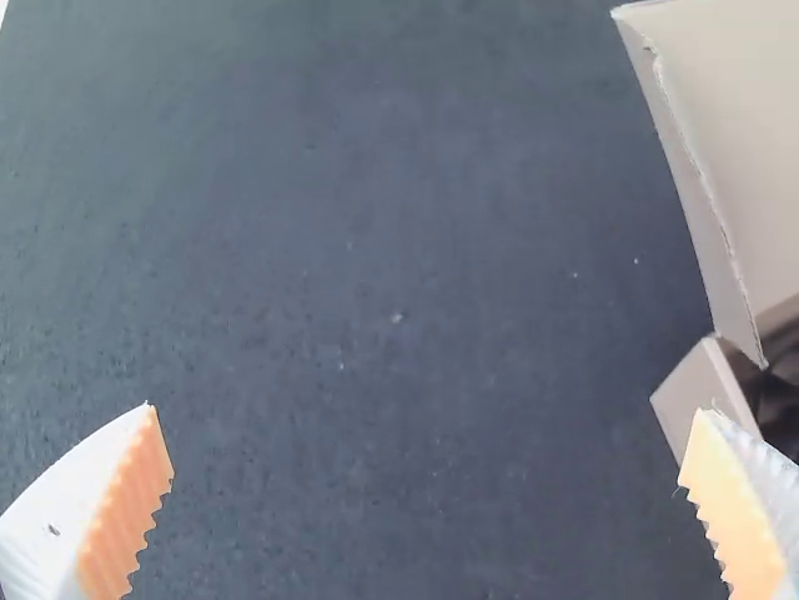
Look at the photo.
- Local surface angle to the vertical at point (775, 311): 61 degrees
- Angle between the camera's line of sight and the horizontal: 66 degrees
